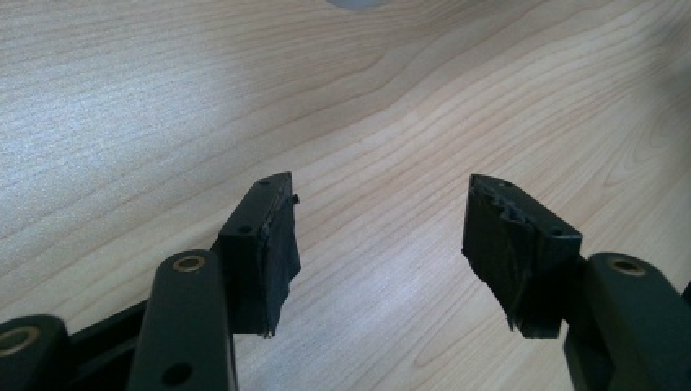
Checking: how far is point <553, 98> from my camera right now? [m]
0.216
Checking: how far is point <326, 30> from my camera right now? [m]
0.144
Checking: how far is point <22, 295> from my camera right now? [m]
0.097
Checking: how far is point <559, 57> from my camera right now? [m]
0.221
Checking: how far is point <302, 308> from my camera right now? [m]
0.134
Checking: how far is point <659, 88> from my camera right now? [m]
0.283
